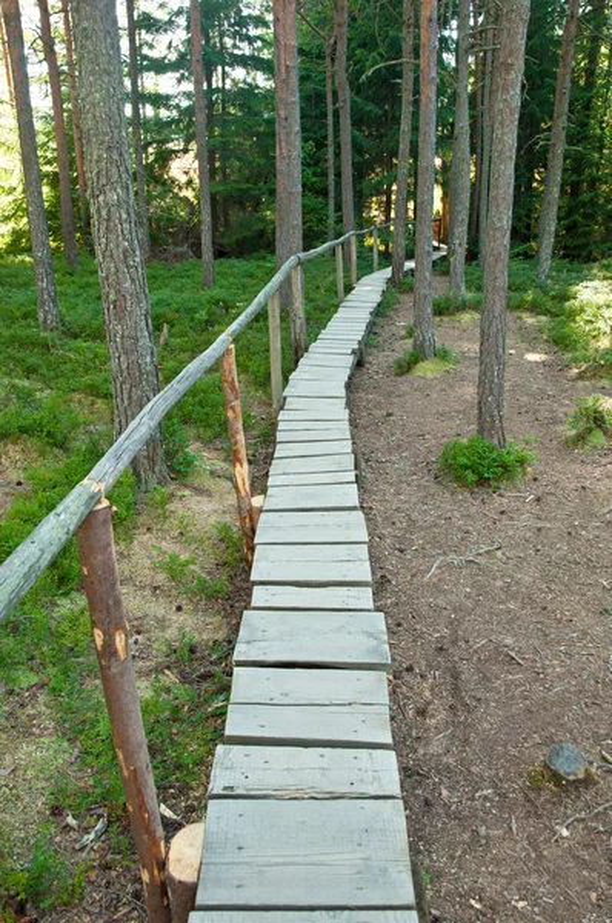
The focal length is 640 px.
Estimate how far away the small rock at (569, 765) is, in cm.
313.5
